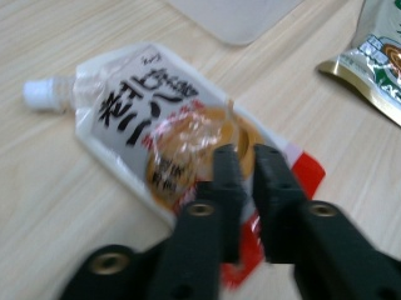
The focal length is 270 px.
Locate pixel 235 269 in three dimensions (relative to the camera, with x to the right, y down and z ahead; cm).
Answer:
(1.8, 6.0, 13.6)

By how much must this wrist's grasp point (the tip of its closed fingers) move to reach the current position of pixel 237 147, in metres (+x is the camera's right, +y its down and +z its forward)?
(0.003, -0.009, 0.044)

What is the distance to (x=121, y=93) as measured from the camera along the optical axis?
166 millimetres

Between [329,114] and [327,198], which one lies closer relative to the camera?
[327,198]

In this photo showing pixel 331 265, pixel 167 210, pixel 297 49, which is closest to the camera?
pixel 331 265

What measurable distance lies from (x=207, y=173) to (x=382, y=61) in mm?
165

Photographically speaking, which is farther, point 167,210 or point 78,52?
point 78,52

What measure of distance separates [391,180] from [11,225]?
22.9cm

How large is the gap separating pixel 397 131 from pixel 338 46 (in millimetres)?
87

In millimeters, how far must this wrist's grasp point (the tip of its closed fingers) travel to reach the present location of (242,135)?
52

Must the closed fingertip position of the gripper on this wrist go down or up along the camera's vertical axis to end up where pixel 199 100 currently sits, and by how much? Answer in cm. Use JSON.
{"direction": "up", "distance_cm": 3.9}

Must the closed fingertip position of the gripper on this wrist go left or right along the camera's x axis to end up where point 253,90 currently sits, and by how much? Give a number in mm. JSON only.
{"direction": "right", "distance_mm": 21}

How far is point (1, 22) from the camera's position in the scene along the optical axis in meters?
0.207

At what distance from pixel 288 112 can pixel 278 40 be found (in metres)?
0.070

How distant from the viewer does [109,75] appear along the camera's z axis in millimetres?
175

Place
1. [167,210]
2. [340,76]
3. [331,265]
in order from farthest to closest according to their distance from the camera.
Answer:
[340,76], [167,210], [331,265]

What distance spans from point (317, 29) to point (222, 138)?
6.07 inches

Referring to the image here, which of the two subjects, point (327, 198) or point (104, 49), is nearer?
point (327, 198)

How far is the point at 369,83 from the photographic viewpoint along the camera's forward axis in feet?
0.641

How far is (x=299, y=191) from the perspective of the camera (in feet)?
0.247

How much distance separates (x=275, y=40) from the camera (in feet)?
0.726

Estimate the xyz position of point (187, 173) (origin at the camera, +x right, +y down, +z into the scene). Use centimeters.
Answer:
(-0.7, 1.3, 14.8)

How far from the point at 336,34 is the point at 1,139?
0.865 feet

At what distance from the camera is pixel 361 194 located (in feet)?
0.554

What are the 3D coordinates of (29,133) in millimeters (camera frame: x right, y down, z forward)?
(-102, -10, 171)

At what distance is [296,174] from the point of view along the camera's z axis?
0.156 metres

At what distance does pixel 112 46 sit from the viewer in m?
0.204
